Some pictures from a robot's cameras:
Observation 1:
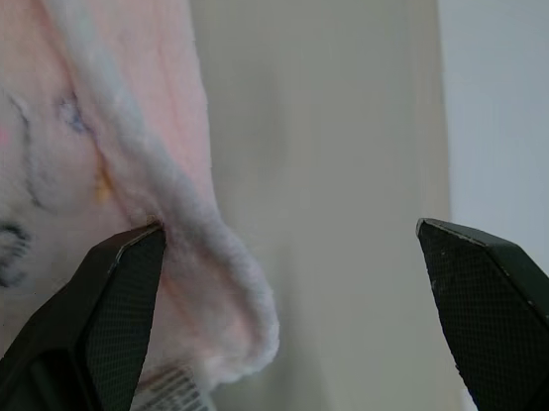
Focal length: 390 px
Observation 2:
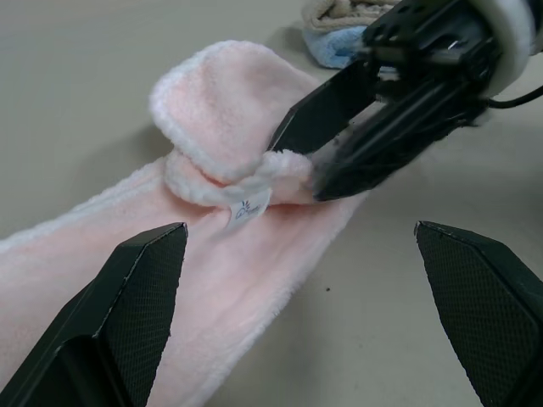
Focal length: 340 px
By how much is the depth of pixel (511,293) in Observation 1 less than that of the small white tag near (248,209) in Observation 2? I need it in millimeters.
98 millimeters

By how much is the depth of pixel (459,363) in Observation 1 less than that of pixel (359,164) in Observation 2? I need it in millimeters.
53 millimeters

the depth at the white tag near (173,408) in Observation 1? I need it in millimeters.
107 millimeters

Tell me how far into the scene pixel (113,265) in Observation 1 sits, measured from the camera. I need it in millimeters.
69 millimeters

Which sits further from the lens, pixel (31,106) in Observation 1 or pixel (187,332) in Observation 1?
Pixel (187,332) in Observation 1

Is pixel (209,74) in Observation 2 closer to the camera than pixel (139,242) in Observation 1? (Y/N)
N

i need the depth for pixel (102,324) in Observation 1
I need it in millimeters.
62 millimeters

